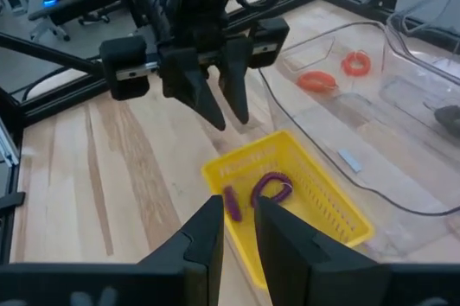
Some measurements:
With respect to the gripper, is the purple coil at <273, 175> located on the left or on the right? Right, I think.
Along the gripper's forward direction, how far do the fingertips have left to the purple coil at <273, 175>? 0.227 metres more.
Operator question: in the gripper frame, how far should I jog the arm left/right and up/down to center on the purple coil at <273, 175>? It's 0.066 metres to the right and 0.089 metres down in the gripper's frame.
